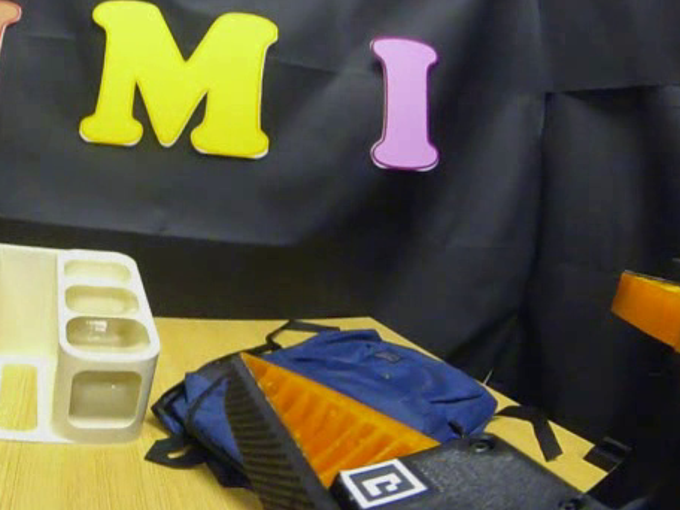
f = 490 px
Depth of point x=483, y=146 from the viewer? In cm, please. about 90.4 centimetres
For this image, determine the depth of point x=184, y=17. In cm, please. about 68.6 centimetres
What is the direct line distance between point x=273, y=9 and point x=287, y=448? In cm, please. about 85.3 centimetres
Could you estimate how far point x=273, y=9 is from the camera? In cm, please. about 75.5 centimetres
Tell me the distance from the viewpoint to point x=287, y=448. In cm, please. about 10.7 centimetres
